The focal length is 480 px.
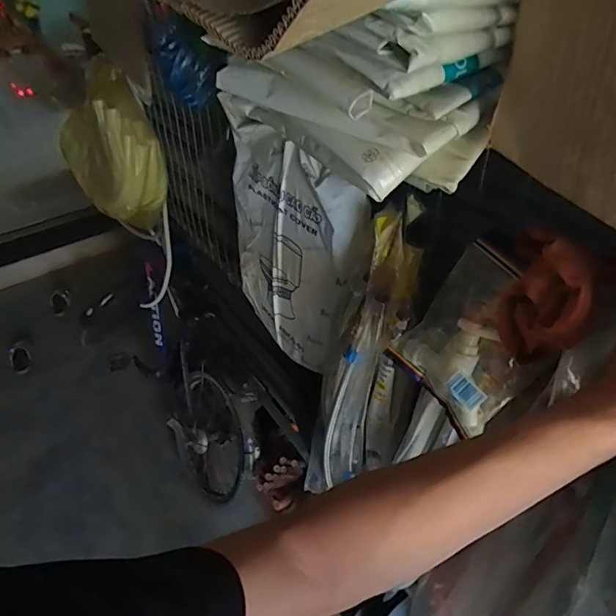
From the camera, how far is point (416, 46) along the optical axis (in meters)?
0.321

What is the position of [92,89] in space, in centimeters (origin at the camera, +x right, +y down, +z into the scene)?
(-59.2, -59.8, 131.1)

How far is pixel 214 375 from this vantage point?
1.669 metres

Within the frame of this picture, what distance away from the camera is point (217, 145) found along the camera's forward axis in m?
1.057

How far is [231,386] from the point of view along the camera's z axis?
166.6cm

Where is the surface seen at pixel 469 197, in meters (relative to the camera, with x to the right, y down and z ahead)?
(0.176, -0.120, 0.520)

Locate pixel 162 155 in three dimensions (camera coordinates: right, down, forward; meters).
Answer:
(-0.413, -0.434, 1.358)

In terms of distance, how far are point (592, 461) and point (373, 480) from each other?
147 mm

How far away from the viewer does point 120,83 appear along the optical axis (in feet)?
4.401

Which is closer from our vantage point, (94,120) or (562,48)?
(562,48)

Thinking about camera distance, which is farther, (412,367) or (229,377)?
(229,377)

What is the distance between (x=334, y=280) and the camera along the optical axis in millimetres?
723

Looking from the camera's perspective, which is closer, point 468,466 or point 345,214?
point 468,466

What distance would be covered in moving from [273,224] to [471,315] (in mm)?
427

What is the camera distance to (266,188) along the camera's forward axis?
0.794 meters

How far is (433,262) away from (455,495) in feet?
1.110

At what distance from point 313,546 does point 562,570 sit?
0.298 metres

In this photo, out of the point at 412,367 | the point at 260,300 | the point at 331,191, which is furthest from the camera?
the point at 260,300

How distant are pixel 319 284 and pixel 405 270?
0.198 metres

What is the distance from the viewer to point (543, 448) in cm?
31.6

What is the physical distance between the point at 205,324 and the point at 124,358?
1.760ft

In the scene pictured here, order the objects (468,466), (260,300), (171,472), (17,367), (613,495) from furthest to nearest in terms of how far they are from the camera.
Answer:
(17,367), (171,472), (260,300), (613,495), (468,466)

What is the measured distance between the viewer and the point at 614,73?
24.7 cm
